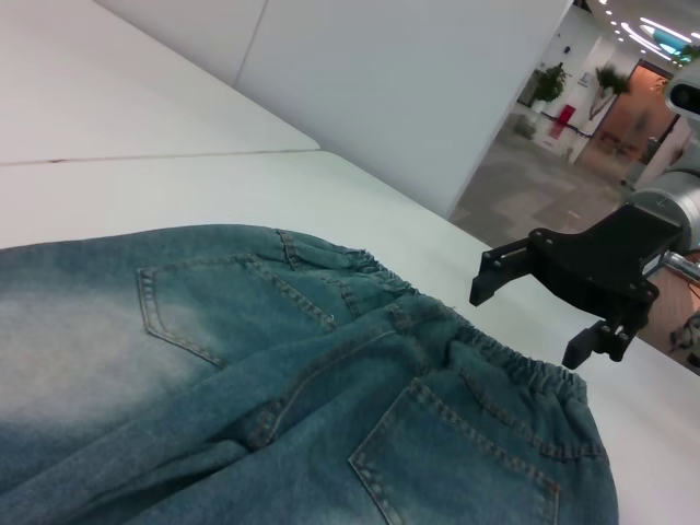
How far off is the spot at (629, 415) from the spot at (671, 463) (millimeters)?
57 mm
how far away is the spot at (629, 415) from the camera in this shot
(in millimeters)
590 mm
How far back from the lens is the spot at (671, 463) (millimeters)?
542 mm
What's the spatial distance between the spot at (164, 330) and the spot at (633, 63) (millimeters)?
5845 mm
Give me the depth of the spot at (541, 15). (in millimeters)
798 mm
